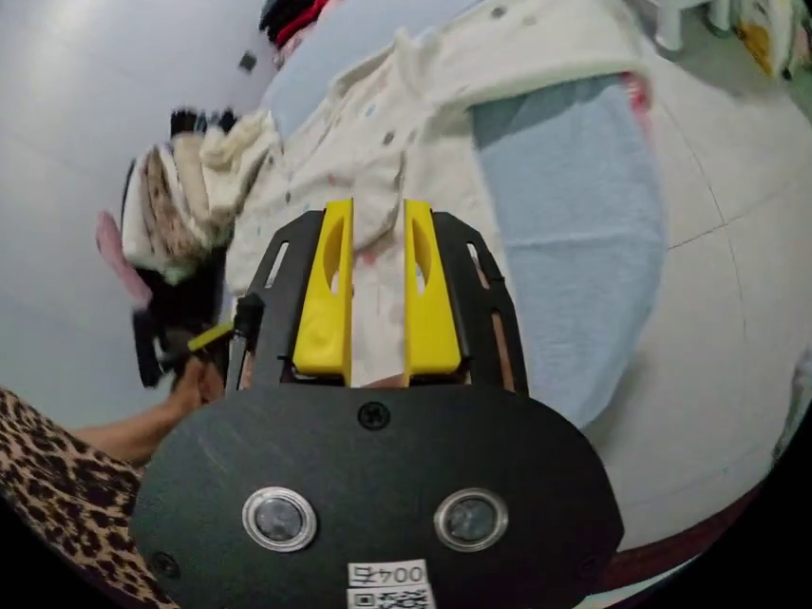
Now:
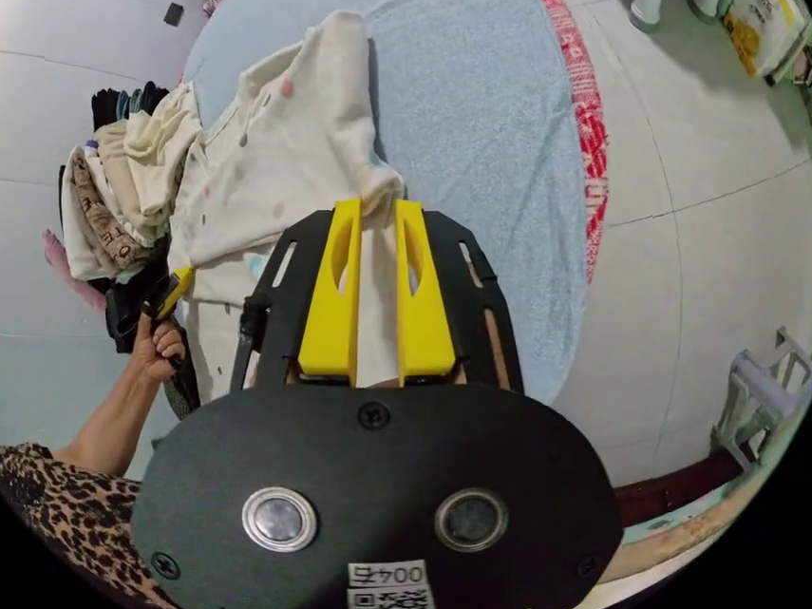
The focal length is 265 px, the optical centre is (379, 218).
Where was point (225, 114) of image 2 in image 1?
[309, 119]
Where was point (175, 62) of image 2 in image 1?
[249, 104]
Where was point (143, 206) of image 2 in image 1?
[212, 204]
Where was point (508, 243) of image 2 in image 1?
[575, 134]
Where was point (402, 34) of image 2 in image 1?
[468, 32]
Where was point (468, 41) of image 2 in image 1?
[517, 26]
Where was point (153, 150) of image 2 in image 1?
[229, 158]
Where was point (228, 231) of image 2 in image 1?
[306, 203]
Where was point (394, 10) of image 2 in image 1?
[460, 20]
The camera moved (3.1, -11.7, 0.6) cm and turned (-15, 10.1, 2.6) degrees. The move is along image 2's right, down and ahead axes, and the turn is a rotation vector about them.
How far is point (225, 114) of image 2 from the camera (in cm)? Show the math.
Match in image 1: (309, 119)
Lens distortion: too large to triangulate
Depth by eye ≈ 36.8 cm
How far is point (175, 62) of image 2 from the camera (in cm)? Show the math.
Match in image 1: (249, 104)
Lens distortion: too large to triangulate
Depth by eye ≈ 92.0 cm
